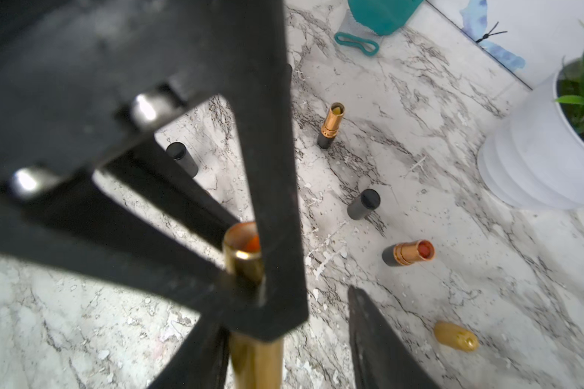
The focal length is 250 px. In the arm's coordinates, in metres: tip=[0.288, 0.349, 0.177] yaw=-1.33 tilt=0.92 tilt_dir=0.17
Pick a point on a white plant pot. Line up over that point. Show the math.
White plant pot: at (529, 166)
Going straight down, the gripper lands at: (286, 306)
Gap right in the image ≈ 0.243 m
Gap up in the image ≈ 0.109 m
Image right, in the arm's axes = (cos(yaw), sin(yaw)) = (cos(-1.33), sin(-1.33)) = (0.238, -0.971)
Image up, in the arm's axes = (-sin(yaw), cos(yaw)) = (0.971, 0.238)
Move = gap right × image right + gap up × image up = 0.243 × (0.238, -0.971) + 0.109 × (0.971, 0.238) = (0.164, -0.210) m
Target = tip + move = (0.288, 0.349) + (0.164, -0.210) = (0.452, 0.139) m
Length of the move = √(0.164² + (-0.210)²) = 0.266 m
Lined up already (within 0.02 m)? 0.266 ≥ 0.02, so no
